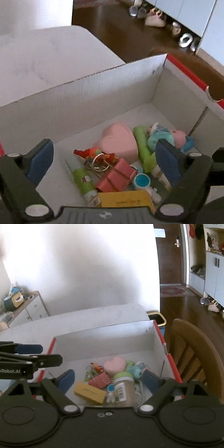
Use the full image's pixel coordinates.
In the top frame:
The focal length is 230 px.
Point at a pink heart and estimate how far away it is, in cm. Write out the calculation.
Pixel: (118, 143)
Edge pixels: (103, 131), (138, 152)
Size in the image = √((138 - 103)² + (152 - 131)²) = 41 px
True size ≈ 5.8 cm
Distance = focal length × true size / size in the image = 230 × 5.8 / 41 = 32.5 cm
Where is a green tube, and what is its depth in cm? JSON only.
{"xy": [142, 147], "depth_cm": 31.3}
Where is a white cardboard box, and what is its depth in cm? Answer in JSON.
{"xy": [77, 95], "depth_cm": 27.6}
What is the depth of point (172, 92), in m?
0.348
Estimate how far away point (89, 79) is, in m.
0.275
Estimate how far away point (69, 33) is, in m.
0.536
